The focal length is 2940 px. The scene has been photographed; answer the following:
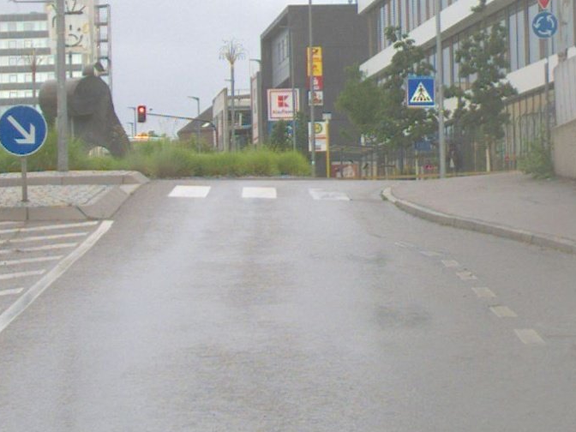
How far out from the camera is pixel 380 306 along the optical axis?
121 feet

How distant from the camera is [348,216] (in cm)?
3650

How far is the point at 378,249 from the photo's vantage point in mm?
37102

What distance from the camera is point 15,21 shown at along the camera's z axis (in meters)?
34.5

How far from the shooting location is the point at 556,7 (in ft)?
147

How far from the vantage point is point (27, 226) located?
3235 centimetres
